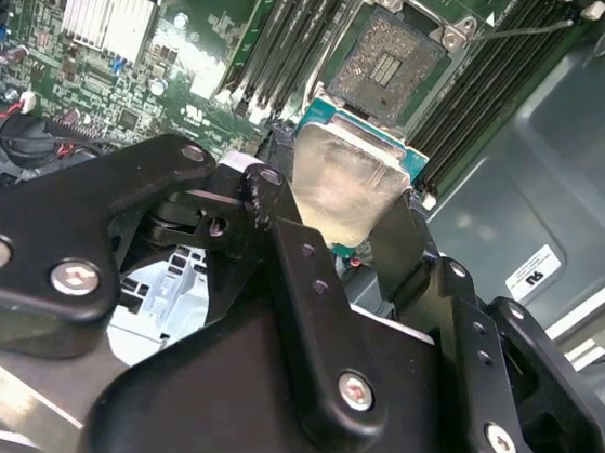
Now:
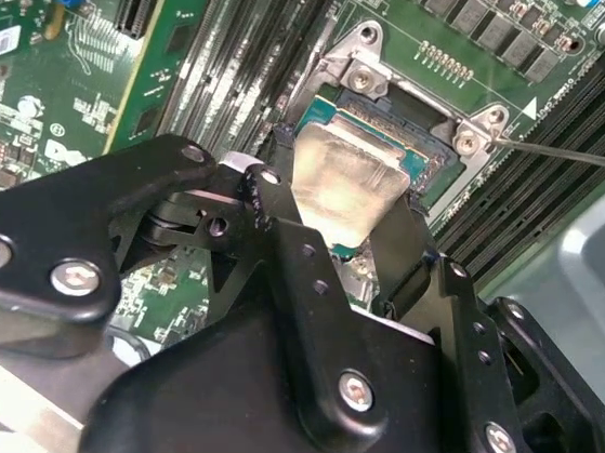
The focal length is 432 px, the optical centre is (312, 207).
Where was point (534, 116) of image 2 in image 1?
[492, 24]
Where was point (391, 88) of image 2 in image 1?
[404, 5]
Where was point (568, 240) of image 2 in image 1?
[521, 114]
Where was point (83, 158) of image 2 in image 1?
[208, 57]
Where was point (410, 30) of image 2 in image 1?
out of view
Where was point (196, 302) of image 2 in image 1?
hidden
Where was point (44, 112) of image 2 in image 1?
[188, 25]
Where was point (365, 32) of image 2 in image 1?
out of view
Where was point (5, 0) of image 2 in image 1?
out of view
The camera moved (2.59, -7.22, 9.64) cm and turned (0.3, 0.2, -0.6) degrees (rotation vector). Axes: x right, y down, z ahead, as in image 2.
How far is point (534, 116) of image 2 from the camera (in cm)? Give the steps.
Same point in image 1: (492, 24)
Lens distortion: small
Corrected for the turn = (492, 24) rotated by (-0.3, -0.2, 0.6) degrees = (492, 29)
Shift in y = 29 - 116 = -87 px
Pixels from centre = 29 - 207 = -178 px
Depth = (focal length * move down - pixels from centre * move ahead) / shift = (432 * (-7.22) - (-178) * 9.64) / (-87) = (-3119.04 - (-1715.92)) / (-87) = -1403.12 / (-87) = 16.1 cm
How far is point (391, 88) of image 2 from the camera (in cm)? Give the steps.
Same point in image 1: (404, 5)
Lens distortion: small
Corrected for the turn = (404, 5) rotated by (-0.3, -0.2, 0.6) degrees = (404, 9)
Shift in y = 9 - 88 = -79 px
Pixels from centre = 9 - 207 = -198 px
Depth = (focal length * move down - pixels from centre * move ahead) / shift = (432 * (-7.22) - (-198) * 9.64) / (-79) = (-3119.04 - (-1908.72)) / (-79) = -1210.32 / (-79) = 15.3 cm
